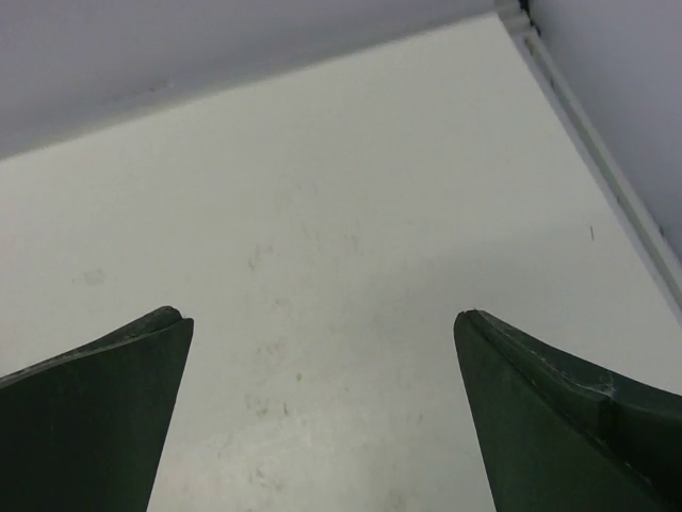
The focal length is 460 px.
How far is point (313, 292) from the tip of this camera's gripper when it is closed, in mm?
287

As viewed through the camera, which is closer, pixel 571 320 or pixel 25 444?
pixel 25 444

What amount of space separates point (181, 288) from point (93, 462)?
385 mm

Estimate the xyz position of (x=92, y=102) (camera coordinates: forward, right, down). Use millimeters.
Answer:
(586, -322, -198)

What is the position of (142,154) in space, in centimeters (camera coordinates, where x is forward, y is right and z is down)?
(54.6, -23.8, -12.2)

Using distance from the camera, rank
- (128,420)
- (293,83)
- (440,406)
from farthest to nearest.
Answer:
(293,83)
(440,406)
(128,420)

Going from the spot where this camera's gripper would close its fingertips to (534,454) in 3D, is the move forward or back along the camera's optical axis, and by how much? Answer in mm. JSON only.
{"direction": "back", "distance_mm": 57}

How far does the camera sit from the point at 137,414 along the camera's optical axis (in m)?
0.109

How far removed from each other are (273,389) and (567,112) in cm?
41.6

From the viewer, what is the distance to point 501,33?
1.781ft

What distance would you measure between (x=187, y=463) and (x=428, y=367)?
0.716 feet

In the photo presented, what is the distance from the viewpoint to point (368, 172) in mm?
486

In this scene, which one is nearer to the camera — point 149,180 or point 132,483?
point 132,483

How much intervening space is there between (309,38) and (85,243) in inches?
14.27

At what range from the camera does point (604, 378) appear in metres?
0.085

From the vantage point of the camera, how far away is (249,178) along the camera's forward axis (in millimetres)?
505

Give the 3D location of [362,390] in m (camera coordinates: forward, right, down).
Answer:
(0.389, 0.018, 0.113)

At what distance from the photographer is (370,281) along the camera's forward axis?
432 mm

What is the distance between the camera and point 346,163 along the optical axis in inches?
19.46

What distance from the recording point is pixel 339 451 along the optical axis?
14.60 inches

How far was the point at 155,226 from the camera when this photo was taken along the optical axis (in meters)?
0.496

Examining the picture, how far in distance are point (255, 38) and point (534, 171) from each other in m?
0.362

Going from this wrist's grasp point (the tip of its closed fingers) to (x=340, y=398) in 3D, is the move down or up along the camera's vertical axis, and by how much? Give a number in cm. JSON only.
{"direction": "down", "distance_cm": 10.2}

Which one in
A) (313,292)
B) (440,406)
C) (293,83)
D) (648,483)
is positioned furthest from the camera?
(293,83)

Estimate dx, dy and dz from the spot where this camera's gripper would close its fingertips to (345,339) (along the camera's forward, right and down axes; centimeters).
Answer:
(26.1, 1.1, 5.6)

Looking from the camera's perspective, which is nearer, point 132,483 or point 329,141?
point 132,483

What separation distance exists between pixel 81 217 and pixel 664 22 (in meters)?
0.592
